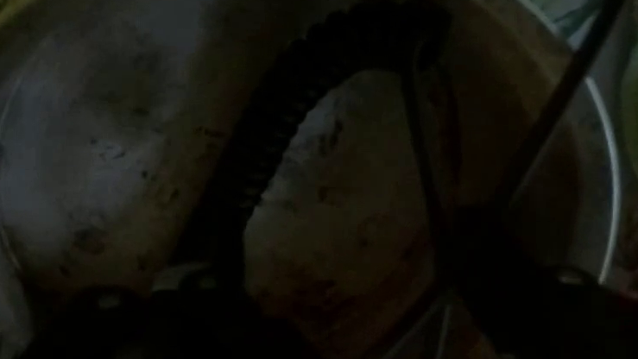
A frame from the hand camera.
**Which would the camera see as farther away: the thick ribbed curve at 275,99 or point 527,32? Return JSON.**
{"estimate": "thick ribbed curve at 275,99"}

